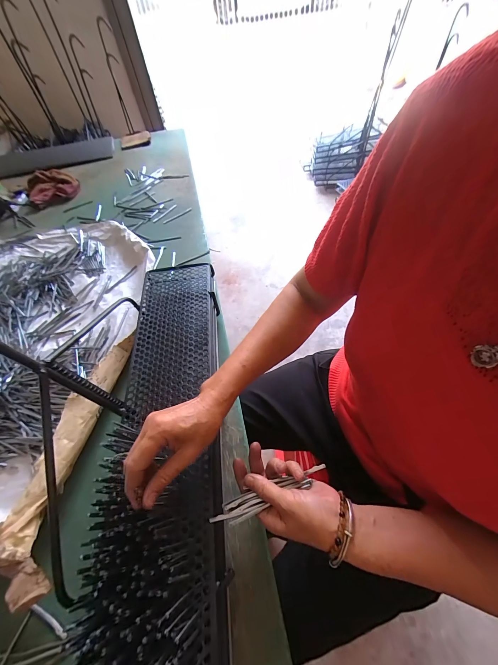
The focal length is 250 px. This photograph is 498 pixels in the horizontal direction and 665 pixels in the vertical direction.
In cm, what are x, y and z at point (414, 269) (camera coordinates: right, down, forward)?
(14.4, -5.5, 22.0)

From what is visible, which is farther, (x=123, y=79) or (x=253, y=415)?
(x=123, y=79)

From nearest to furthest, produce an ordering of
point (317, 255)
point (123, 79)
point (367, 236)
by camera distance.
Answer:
1. point (367, 236)
2. point (317, 255)
3. point (123, 79)

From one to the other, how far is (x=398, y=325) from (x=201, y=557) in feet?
1.074

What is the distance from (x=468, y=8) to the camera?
3.588ft

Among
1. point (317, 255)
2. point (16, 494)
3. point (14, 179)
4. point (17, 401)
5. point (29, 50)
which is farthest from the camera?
point (29, 50)

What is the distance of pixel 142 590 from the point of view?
24.2cm

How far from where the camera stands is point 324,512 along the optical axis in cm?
26.6

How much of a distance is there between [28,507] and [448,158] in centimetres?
61.3

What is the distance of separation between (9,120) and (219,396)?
7.082 ft

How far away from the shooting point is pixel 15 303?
2.071 ft

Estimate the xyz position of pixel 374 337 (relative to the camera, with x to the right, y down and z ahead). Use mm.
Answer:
(146, 6, 293)

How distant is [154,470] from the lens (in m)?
0.252

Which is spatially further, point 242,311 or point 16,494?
point 242,311

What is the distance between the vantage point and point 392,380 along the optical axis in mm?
287

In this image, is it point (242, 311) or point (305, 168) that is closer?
point (242, 311)

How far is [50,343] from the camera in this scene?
1.879 ft

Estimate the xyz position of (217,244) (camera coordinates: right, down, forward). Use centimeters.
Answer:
(-20.6, -57.3, 164.4)

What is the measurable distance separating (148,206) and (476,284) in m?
0.948

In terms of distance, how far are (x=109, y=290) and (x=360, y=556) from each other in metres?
0.693

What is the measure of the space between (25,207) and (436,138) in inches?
49.04

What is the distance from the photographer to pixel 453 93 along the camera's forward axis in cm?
17.0

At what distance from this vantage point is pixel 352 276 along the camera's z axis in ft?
0.938
